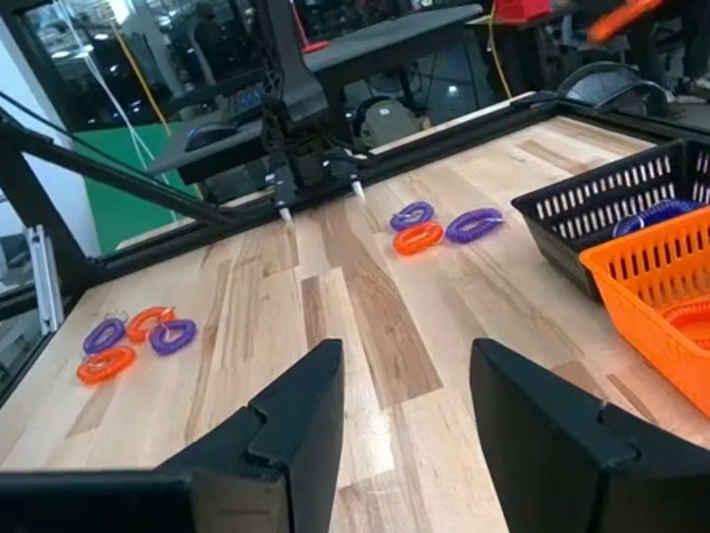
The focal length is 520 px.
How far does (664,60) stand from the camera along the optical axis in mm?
3018

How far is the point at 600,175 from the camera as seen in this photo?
0.41 m

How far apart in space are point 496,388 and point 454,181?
22.62 inches

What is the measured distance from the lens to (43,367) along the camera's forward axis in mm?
561

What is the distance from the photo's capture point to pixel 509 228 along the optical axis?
1.609 feet

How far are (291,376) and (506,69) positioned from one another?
10.126ft

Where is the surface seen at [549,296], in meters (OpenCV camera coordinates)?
(0.143, 0.022, 0.378)

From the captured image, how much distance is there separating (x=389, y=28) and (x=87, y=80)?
291.0 centimetres

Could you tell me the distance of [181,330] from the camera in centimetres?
51.9

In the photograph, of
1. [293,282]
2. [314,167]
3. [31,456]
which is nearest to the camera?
[31,456]

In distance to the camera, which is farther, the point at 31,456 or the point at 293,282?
the point at 293,282

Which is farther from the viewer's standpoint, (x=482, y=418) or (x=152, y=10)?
(x=152, y=10)

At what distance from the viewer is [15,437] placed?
1.493 feet

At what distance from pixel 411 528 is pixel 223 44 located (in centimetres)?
384.8

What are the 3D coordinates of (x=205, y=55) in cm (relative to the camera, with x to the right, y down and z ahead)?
(-102.7, -145.3, 359.8)

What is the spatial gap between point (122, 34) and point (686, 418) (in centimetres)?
396.0

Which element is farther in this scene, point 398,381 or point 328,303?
point 328,303

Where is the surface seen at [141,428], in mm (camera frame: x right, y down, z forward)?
(-166, 126, 406)

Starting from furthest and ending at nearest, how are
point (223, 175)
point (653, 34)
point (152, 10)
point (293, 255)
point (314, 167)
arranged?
1. point (152, 10)
2. point (653, 34)
3. point (223, 175)
4. point (314, 167)
5. point (293, 255)

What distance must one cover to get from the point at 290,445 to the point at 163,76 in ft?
13.10

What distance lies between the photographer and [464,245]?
48.8 centimetres

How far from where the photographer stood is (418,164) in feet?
2.44

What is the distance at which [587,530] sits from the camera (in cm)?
6.2
